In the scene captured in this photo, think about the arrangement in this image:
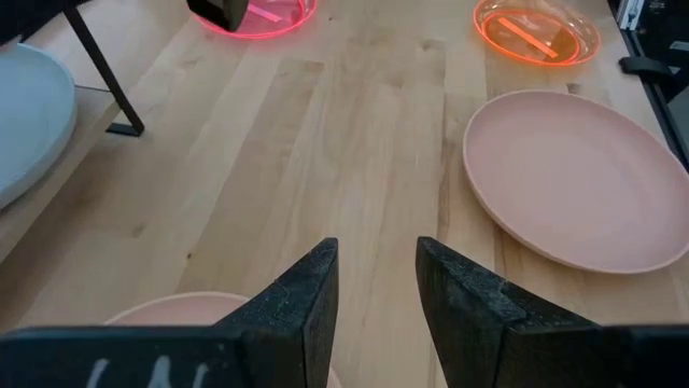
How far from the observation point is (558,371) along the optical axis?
1.79 inches

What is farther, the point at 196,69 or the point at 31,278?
the point at 196,69

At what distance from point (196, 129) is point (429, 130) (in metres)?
0.23

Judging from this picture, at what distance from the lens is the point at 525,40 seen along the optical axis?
437 mm

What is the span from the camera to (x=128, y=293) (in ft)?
0.81

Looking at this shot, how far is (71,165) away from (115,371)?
28.8 cm

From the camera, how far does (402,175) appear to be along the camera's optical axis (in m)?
0.31

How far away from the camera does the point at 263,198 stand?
0.966 feet

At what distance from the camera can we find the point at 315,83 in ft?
1.23

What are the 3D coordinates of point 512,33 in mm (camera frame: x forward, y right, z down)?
(442, 212, -209)

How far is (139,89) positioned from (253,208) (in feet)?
0.65

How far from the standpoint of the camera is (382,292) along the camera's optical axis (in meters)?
0.25

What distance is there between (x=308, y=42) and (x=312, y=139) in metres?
0.15

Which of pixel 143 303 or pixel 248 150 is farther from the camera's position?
pixel 248 150

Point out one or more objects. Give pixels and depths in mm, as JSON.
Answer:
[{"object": "blue plate", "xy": [27, 116], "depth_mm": 249}]

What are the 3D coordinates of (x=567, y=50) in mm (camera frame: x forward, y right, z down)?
(427, 273, -182)

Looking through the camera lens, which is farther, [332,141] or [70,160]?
[332,141]

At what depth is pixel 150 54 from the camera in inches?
15.46
